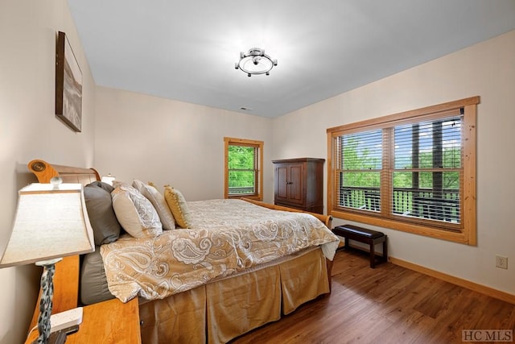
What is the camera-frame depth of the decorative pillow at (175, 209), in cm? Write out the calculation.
Edge pixels: (168, 185), (188, 228)
Actual size across the line of sight ~ 41.1 cm
Apparent size = sqrt((188 - 168)**2 + (228 - 185)**2) = 47 px
Focal length ~ 210 px
Distance = focal length * actual size / apparent size = 210 * 41.1 / 47 = 183.6 cm
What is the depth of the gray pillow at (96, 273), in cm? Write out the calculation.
Edge pixels: (85, 255), (99, 302)
Actual size across the line of sight ~ 28.3 cm
Apparent size = sqrt((99 - 85)**2 + (302 - 255)**2) = 49 px
Distance = focal length * actual size / apparent size = 210 * 28.3 / 49 = 121.3 cm
